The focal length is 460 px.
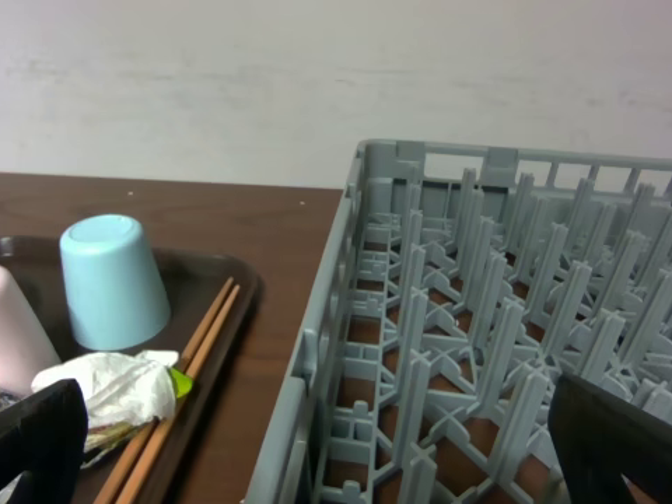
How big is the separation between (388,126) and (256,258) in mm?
242

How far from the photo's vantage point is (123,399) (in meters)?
0.255

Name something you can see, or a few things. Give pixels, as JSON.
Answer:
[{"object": "rack", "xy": [534, 308]}]

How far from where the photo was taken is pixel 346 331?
13.60 inches

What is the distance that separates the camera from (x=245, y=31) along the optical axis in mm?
519

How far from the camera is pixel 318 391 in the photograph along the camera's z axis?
0.229 m

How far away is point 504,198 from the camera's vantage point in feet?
1.567

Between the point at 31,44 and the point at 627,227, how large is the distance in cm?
68.9

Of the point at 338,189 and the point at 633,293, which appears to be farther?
the point at 338,189

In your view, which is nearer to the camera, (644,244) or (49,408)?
(49,408)

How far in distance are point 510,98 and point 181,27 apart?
396mm

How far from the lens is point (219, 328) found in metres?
0.352

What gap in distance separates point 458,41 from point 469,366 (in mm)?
372

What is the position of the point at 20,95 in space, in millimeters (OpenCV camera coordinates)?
(-411, -203, 569)

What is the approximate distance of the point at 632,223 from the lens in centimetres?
42.0

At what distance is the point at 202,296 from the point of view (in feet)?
1.292

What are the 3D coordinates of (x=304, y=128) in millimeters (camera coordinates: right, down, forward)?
(-40, -156, 572)

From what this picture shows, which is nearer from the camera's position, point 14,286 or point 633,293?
point 14,286
